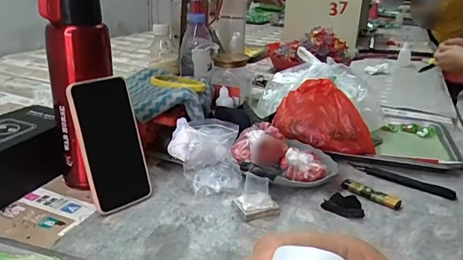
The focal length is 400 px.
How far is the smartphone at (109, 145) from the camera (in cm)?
50.8
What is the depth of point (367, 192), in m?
0.548
